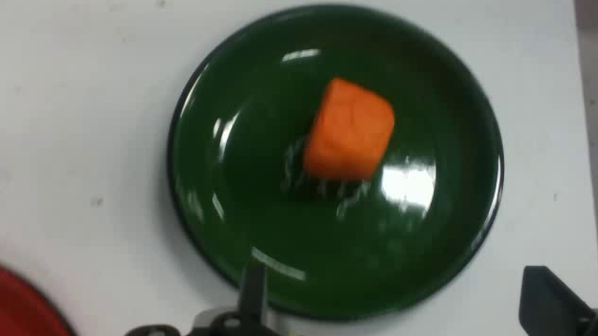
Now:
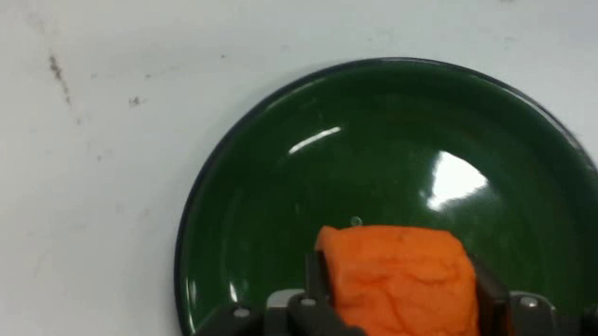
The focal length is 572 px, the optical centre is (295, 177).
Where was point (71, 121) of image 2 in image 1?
[108, 6]
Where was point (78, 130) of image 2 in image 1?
[112, 15]
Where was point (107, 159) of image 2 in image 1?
[131, 41]
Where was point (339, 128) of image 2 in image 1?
[317, 52]
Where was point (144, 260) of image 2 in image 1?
[146, 121]
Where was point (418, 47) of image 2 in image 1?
[387, 10]
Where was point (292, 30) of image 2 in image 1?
out of view
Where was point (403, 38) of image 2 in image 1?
[378, 1]
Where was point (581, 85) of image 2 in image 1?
[502, 63]
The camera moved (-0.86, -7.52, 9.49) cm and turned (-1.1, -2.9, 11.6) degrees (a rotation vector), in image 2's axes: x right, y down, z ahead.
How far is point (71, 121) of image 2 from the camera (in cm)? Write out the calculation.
Match in image 1: (108, 6)
Lens distortion: small
With the camera's turn undone = (108, 6) rotated by (1.1, 2.9, -11.6) degrees = (107, 35)
Shift in y = 35 − 121 = -86 px
Pixels from centre = 35 − 177 = -142 px
Depth = (focal length × move down − pixels from centre × move ahead) ÷ shift = (572 × (-7.52) − (-142) × 9.49) ÷ (-86) = (-4301.44 − (-1347.58)) ÷ (-86) = -2953.86 ÷ (-86) = 34.3 cm
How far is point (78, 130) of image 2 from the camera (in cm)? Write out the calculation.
Match in image 1: (112, 15)
Lens distortion: small
With the camera's turn undone = (112, 15) rotated by (1.1, 2.9, -11.6) degrees = (113, 43)
Shift in y = 43 − 130 = -87 px
Pixels from centre = 43 − 177 = -134 px
Depth = (focal length × move down − pixels from centre × move ahead) ÷ shift = (572 × (-7.52) − (-134) × 9.49) ÷ (-87) = (-4301.44 − (-1271.66)) ÷ (-87) = -3029.78 ÷ (-87) = 34.8 cm
